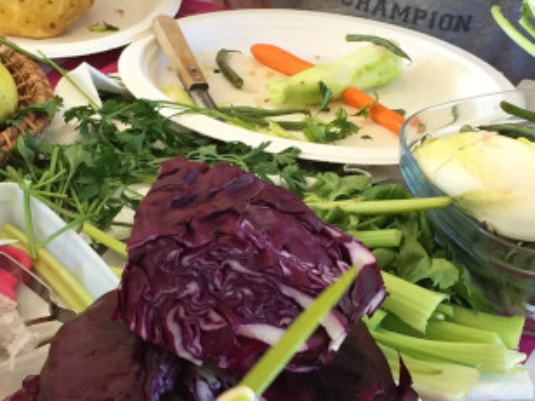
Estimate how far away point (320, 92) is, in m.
1.301
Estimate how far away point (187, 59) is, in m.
1.323
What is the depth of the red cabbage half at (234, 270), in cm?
77.5
